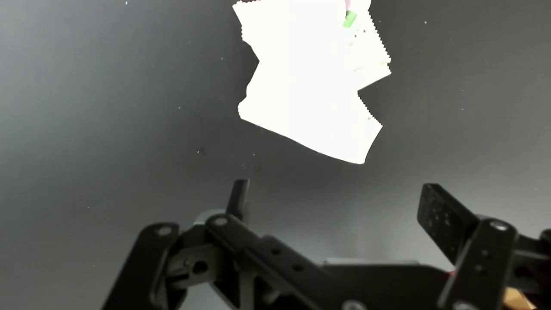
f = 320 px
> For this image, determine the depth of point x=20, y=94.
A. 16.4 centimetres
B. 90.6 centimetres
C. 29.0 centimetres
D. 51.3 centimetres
C.
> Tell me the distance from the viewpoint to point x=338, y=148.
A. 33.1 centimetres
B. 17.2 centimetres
A.
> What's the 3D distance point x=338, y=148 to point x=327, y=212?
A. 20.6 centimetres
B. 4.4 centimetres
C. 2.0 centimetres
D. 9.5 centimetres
D.
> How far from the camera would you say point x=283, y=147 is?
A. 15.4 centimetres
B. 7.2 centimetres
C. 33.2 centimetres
C.
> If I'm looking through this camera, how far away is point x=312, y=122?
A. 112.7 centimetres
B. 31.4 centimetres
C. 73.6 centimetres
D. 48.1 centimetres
B.
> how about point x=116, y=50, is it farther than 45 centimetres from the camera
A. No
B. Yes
A.
